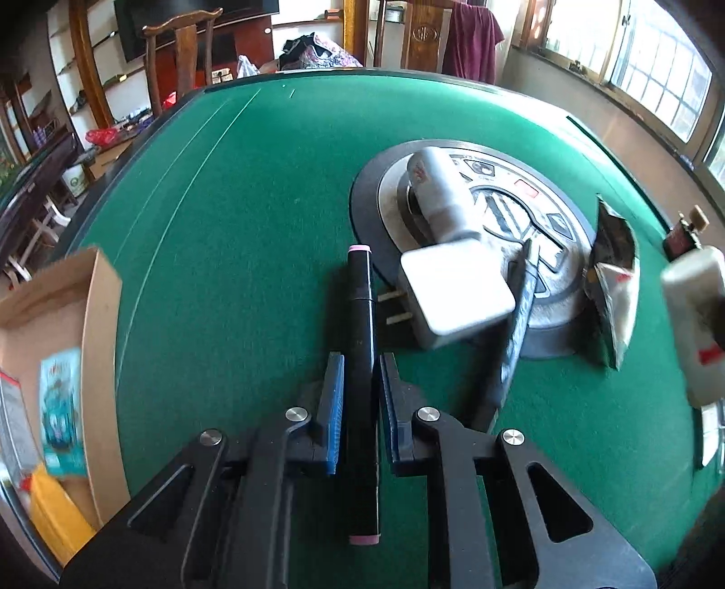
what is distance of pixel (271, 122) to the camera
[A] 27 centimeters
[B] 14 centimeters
A
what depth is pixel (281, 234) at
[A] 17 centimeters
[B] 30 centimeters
A
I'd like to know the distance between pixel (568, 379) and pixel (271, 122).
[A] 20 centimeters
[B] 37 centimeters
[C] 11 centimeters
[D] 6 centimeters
B
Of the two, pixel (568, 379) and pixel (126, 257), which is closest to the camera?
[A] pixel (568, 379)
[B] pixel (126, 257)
A
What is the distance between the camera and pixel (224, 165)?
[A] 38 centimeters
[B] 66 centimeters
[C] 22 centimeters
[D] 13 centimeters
C
